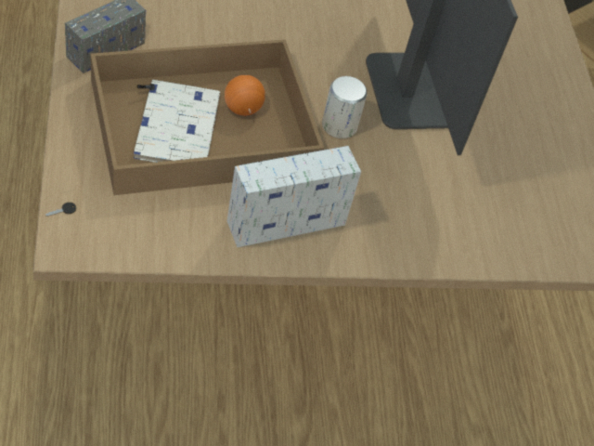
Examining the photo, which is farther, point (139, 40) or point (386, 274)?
point (139, 40)

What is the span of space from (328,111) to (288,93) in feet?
0.41

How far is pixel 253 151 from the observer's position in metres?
2.03

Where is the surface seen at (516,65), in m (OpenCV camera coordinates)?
(0.491, -0.352, 2.299)

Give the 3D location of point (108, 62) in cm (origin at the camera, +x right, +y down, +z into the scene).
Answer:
(-37.6, -31.9, 204.5)

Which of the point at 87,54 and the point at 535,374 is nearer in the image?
the point at 87,54

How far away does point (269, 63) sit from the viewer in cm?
216.5

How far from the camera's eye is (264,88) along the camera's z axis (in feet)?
6.76

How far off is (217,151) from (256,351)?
2.621 ft

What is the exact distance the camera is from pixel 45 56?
3.18 meters

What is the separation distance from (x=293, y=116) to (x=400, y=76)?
25.4cm

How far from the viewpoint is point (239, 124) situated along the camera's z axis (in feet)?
6.77

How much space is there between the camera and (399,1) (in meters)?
2.37

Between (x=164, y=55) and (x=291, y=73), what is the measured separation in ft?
0.85

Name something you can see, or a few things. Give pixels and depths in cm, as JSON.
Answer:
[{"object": "book", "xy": [176, 123], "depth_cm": 202.3}, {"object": "monitor", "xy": [453, 61], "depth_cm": 194.5}]

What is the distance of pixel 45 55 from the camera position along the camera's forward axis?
3184mm

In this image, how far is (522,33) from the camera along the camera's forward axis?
7.769 ft
